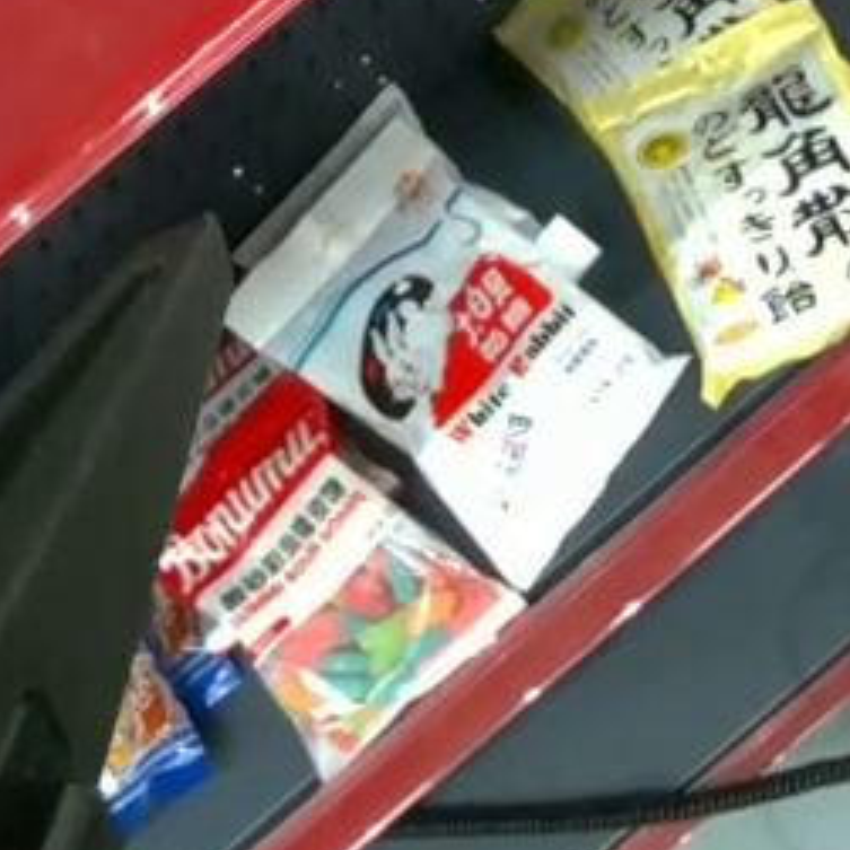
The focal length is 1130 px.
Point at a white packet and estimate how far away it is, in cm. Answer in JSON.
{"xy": [404, 303], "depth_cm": 56.8}
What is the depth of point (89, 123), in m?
0.196
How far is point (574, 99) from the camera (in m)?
0.628
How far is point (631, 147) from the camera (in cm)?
59.7
